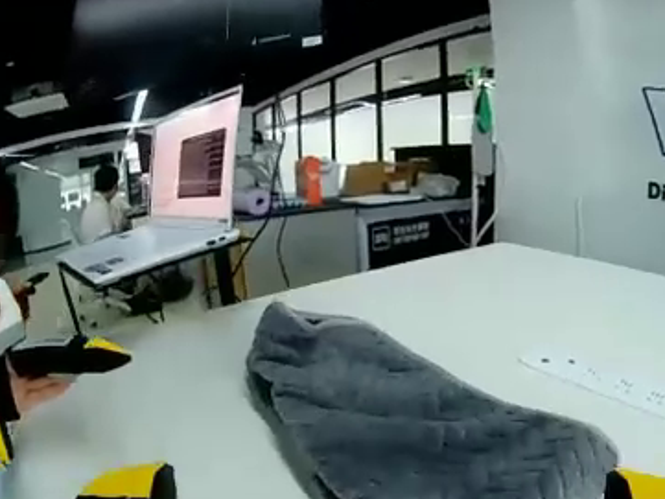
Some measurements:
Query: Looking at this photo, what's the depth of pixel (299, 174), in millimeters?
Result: 2504
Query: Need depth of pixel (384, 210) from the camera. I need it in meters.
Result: 2.324
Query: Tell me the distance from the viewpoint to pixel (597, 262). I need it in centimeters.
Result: 82.1
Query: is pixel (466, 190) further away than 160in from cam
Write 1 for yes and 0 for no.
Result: 0
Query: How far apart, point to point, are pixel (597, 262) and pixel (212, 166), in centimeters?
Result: 91.3
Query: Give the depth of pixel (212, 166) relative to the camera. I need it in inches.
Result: 26.0
